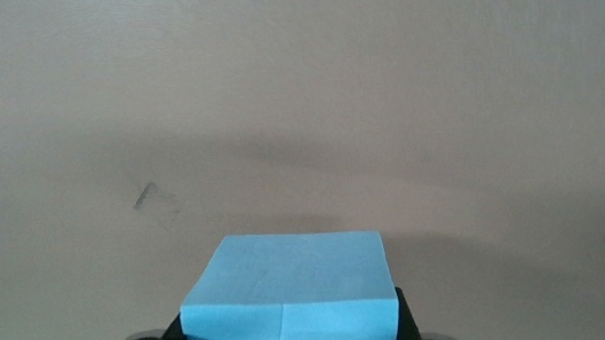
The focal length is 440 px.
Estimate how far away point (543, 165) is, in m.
0.209
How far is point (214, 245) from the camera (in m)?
0.246
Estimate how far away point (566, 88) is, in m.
0.202
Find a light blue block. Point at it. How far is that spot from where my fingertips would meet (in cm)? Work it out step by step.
Where the fingertips would meet: pixel (299, 323), depth ≈ 16.4 cm
Light blue block: pixel (289, 316), depth ≈ 11.9 cm
Ahead = object depth - fingertip depth = 11.9 - 16.4 = -4.5 cm
Right of the fingertips ≈ 0.0 cm
Down from the fingertips ≈ -1.9 cm
Straight-line distance = √(ahead² + right² + down²) = √((-4.5)² + 0.0² + (-1.9)²) = 4.9 cm
